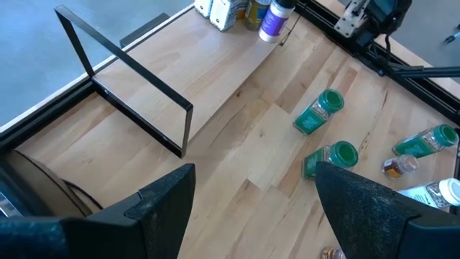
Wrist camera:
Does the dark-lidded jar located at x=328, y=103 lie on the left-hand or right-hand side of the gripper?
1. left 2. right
2. right
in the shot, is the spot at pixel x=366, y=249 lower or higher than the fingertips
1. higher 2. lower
2. lower
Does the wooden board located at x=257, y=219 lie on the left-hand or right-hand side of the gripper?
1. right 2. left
1. right
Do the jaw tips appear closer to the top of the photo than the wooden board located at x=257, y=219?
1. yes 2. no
1. yes
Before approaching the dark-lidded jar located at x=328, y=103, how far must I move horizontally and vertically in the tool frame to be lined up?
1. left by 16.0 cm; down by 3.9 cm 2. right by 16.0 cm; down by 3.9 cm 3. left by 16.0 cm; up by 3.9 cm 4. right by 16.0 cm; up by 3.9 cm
2. right by 16.0 cm; down by 3.9 cm
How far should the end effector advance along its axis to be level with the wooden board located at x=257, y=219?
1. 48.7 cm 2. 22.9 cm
2. 22.9 cm
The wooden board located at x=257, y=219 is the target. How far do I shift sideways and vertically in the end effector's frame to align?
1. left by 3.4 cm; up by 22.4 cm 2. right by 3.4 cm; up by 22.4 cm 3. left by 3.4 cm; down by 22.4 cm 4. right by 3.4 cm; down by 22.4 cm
4. right by 3.4 cm; down by 22.4 cm
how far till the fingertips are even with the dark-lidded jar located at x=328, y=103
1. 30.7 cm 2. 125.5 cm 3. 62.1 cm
1. 30.7 cm
